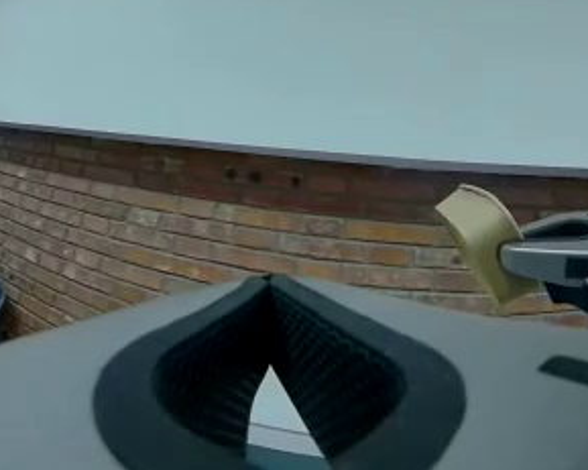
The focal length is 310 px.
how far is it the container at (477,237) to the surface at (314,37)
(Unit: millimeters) 719 mm
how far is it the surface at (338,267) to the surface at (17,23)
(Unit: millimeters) 1731 mm
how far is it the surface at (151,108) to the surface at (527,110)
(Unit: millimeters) 1050 mm
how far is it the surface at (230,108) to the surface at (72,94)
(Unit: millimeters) 598 mm
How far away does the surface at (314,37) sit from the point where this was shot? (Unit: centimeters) 73.5 cm
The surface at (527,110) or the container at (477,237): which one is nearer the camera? The container at (477,237)
